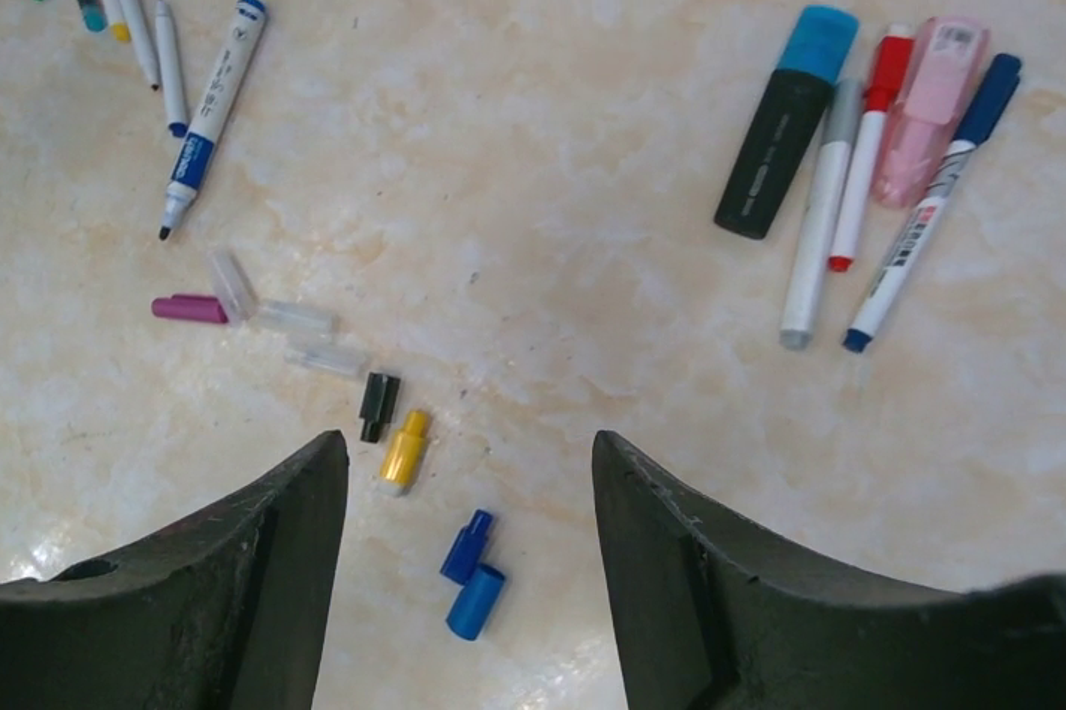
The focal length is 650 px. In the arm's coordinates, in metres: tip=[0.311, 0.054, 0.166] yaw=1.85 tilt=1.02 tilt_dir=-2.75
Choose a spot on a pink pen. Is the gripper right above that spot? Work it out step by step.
Pink pen: at (951, 44)
Spot straight below the gripper: (536, 447)
Offset right in the image ≈ 0.183 m
Offset up in the image ≈ 0.171 m
Image right, in the arm's axes = (cos(yaw), sin(yaw)) = (cos(1.85), sin(1.85)) = (-0.276, 0.961)
Image up, in the arm's axes = (-sin(yaw), cos(yaw)) = (-0.961, -0.276)
Move = offset right · image right + offset up · image up = 0.183 · (-0.276, 0.961) + 0.171 · (-0.961, -0.276) = (-0.215, 0.129) m
Target = tip + move = (0.311, 0.054) + (-0.215, 0.129) = (0.096, 0.183) m
Distance to move = √((-0.215)² + 0.129²) = 0.251 m
Lined up (within 0.02 m)? 0.251 ≥ 0.02, so no
